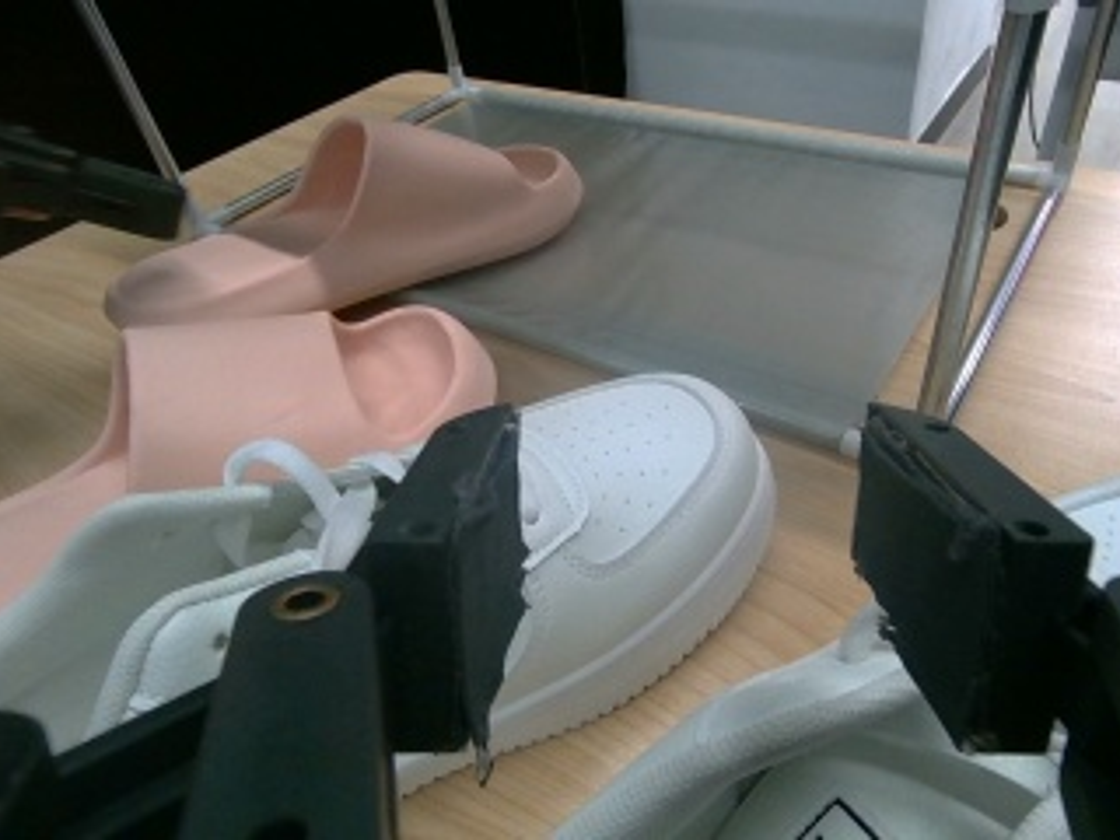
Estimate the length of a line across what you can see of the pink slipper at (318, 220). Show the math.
Actual size ≈ 23.8 cm
Opposite edges: (116, 282), (548, 150)
Size in the image = √((548 - 116)² + (282 - 150)²) = 452 px
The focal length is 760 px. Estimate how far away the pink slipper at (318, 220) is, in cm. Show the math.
Depth = focal length × actual size / size in the image = 760 × 23.8 / 452 = 40.0 cm
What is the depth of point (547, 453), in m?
0.23
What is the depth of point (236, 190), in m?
0.56
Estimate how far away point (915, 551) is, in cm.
8.5
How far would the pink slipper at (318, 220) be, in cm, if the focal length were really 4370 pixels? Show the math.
Depth = focal length × actual size / size in the image = 4370 × 23.8 / 452 = 230.1 cm
